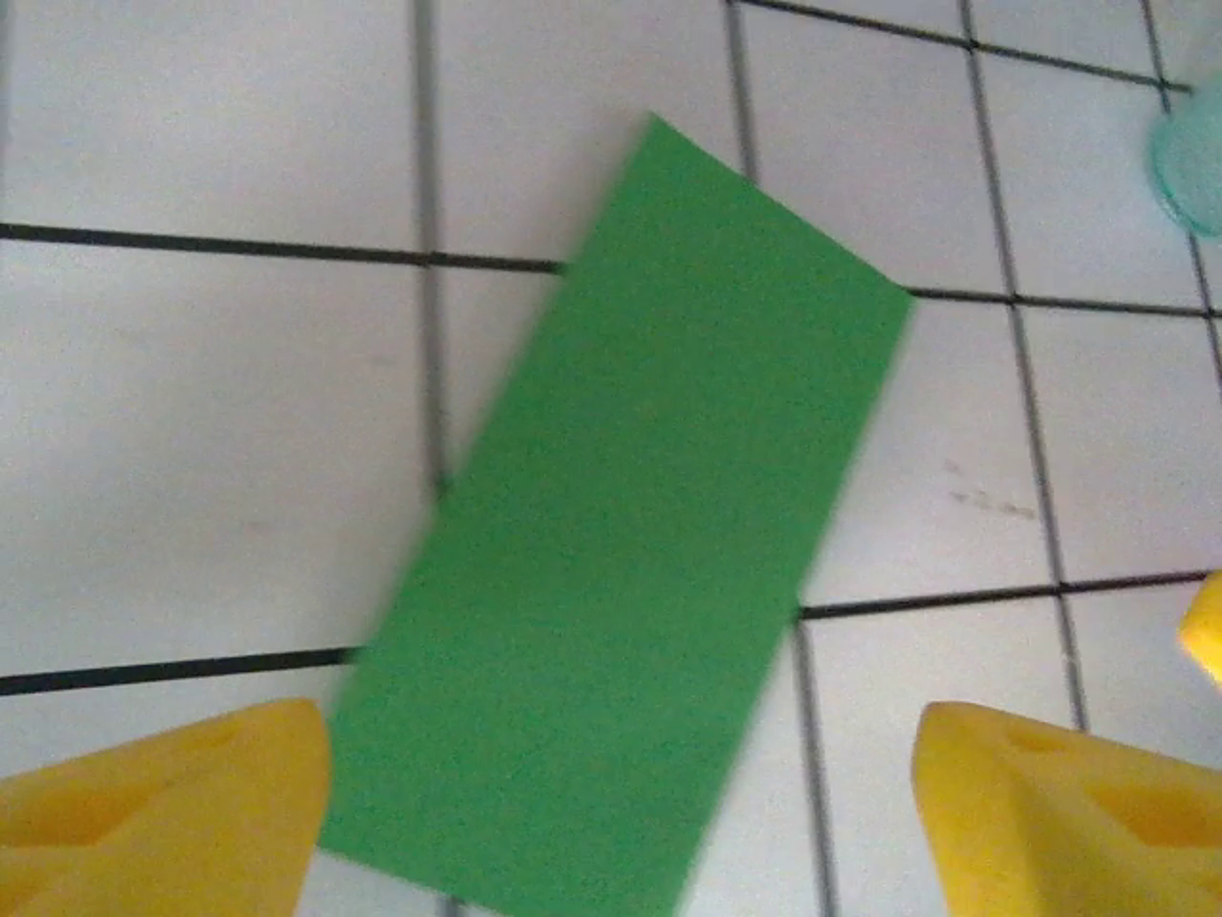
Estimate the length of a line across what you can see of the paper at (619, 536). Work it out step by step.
Physical size: about 10.0 cm
Endpoints: (460, 471), (796, 609)
Size in pixels = sqrt((796 - 460)^2 + (609 - 471)^2) = 363 px
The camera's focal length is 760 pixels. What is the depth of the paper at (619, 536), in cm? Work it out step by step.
Distance = focal length * physical size / size in pixels = 760 * 10.0 / 363 = 20.9 cm
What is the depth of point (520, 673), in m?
0.184
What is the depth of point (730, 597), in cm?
20.6
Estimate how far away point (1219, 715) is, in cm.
25.9
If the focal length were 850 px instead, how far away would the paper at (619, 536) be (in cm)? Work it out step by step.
Distance = focal length * physical size / size in pixels = 850 * 10.0 / 363 = 23.4 cm
